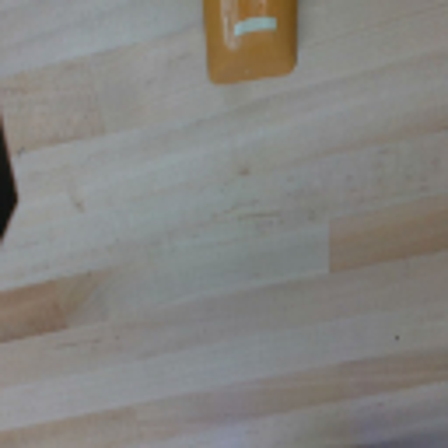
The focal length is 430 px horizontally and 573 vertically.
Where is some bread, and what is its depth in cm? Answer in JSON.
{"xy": [250, 40], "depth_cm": 21.7}
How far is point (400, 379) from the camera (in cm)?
36.6
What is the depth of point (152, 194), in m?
0.281
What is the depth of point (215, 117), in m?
0.259
